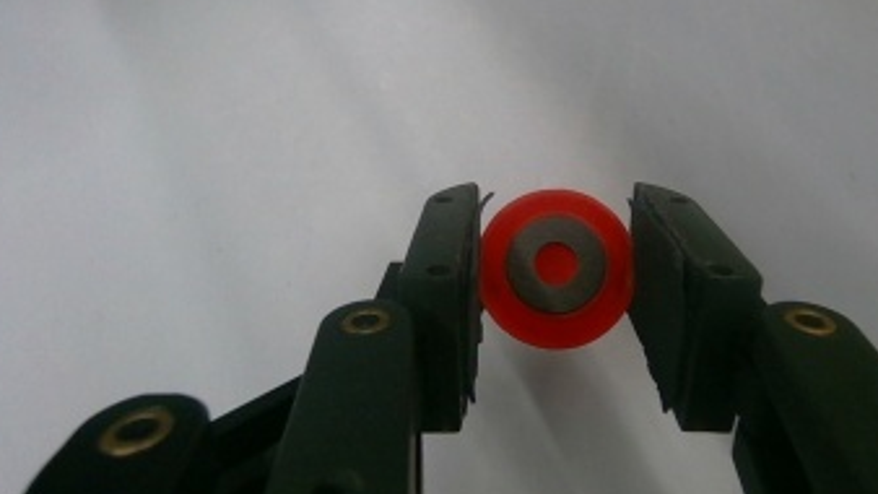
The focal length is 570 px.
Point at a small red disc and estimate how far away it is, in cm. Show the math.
Pixel: (554, 295)
Endpoints: (557, 191), (557, 347)
Size in the image = 347 - 191 = 156 px
Actual size ≈ 2.7 cm
Distance from the camera = focal length × actual size / size in the image = 570 × 2.7 / 156 = 9.9 cm
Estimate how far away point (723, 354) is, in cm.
7.3
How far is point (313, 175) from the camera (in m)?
0.152
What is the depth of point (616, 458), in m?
0.118
